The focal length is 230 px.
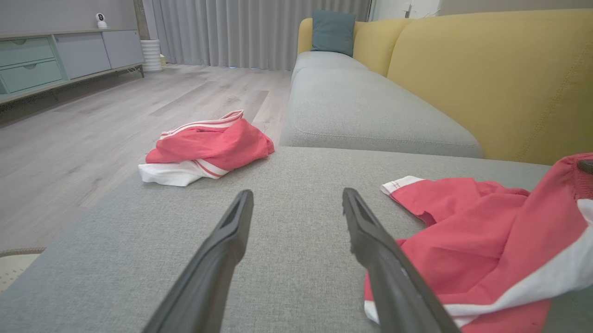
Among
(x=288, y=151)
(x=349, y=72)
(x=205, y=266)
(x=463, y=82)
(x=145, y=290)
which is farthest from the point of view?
(x=349, y=72)

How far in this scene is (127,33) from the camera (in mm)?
2194

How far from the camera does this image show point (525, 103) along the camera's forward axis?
0.538 meters

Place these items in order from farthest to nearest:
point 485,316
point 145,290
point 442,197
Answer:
point 442,197, point 145,290, point 485,316

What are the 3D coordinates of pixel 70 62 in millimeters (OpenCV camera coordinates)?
(-1752, -887, 1654)

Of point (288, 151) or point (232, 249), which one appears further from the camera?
point (288, 151)

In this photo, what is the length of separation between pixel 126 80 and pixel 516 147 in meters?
3.187

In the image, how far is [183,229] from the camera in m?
0.243

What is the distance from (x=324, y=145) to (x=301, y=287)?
1.448 feet

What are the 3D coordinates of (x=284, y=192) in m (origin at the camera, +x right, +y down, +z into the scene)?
(-0.015, 0.021, 0.299)

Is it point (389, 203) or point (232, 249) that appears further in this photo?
point (389, 203)

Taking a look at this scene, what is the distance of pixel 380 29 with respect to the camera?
1.653 meters

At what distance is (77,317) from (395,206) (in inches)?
12.82

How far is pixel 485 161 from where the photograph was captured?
42.6cm

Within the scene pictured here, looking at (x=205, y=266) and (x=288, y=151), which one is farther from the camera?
(x=288, y=151)

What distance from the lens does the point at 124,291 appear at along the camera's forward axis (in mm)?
186

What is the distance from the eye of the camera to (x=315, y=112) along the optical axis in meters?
0.671

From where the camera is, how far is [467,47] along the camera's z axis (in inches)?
29.73

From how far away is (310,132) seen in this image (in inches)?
23.66

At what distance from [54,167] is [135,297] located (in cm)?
125.1

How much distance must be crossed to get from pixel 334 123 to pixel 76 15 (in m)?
2.903

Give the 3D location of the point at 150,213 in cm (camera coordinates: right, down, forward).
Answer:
(-17.3, 4.4, 26.5)

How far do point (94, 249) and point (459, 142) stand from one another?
767 mm
